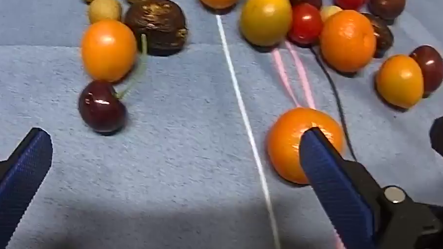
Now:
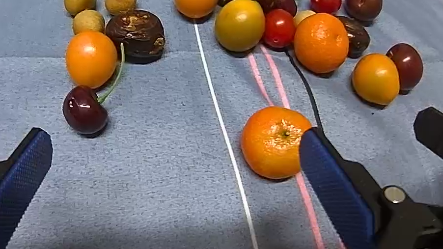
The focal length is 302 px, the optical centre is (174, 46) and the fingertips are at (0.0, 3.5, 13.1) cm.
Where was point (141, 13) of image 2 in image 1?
[162, 1]
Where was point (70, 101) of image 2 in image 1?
[87, 97]
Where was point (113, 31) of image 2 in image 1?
[133, 21]
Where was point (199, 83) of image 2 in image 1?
[223, 79]
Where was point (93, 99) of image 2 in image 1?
[111, 94]
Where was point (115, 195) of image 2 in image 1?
[133, 198]
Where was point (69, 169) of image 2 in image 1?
[84, 170]
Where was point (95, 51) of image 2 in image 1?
[114, 42]
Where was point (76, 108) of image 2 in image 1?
[93, 104]
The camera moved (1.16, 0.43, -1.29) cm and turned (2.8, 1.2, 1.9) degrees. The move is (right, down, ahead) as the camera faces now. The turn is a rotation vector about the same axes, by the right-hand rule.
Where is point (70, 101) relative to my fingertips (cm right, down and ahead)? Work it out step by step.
In image 1: (87, 97)
Lens distortion: too large to triangulate
Estimated depth ≈ 16.6 cm
Right of the camera ≈ -6.0 cm
Down from the camera ≈ 3.2 cm
Offset = (right, down, depth) − fingertips = (-6.0, 3.2, 16.6) − (0.0, 3.5, 13.1) = (-6.0, -0.3, 3.5) cm
Between the fingers? no
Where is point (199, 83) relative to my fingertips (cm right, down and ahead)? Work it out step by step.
In image 1: (223, 79)
Lens distortion: too large to triangulate
Estimated depth ≈ 20.8 cm
Right of the camera = (x − centre x) × depth / focal length = (199 − 174) × 20.8 / 302 = 1.7 cm
Down from the camera = (y − centre y) × depth / focal length = (83 − 46) × 20.8 / 302 = 2.5 cm
Offset = (right, down, depth) − fingertips = (1.7, 2.5, 20.8) − (0.0, 3.5, 13.1) = (1.7, -1.0, 7.7) cm
Between the fingers? no
